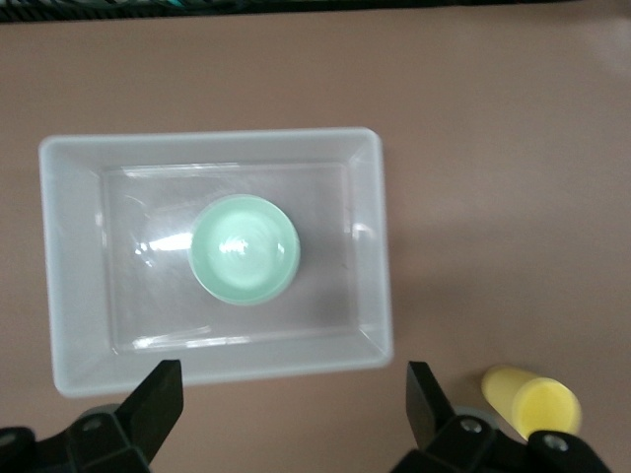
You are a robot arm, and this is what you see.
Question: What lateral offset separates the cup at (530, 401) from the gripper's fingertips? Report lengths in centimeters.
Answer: The lateral offset of the cup at (530, 401) from the gripper fingertips is 25.1 cm right.

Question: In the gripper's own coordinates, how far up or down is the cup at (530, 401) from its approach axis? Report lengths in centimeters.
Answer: The gripper's vertical error to the cup at (530, 401), expressed in its own frame, is 14.4 cm down.

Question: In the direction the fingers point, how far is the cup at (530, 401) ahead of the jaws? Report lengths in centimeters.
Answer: In the gripper's forward direction, the gap from the tips to the cup at (530, 401) measures 25.5 cm.

